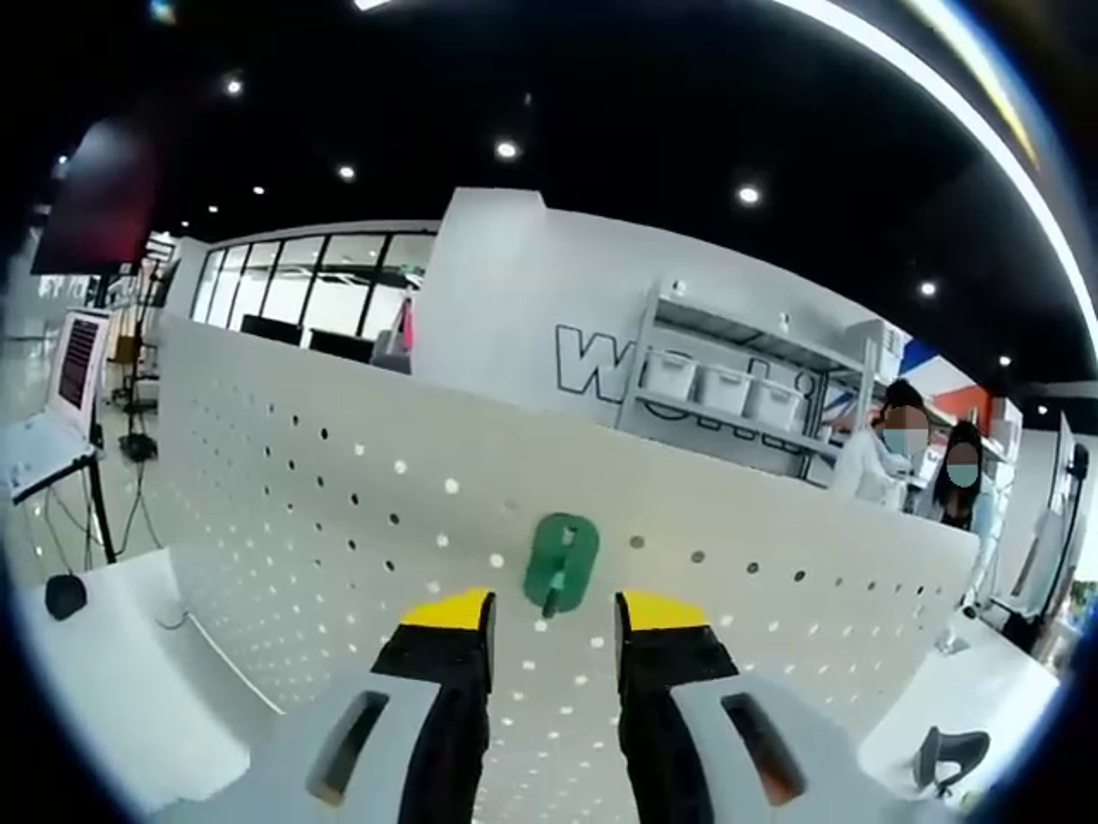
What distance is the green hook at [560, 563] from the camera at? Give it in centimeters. 13.7 cm
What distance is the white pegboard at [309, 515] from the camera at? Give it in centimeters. 16.1 cm
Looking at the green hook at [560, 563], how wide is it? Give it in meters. 0.025 m
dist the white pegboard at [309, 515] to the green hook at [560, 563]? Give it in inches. 5.4 in
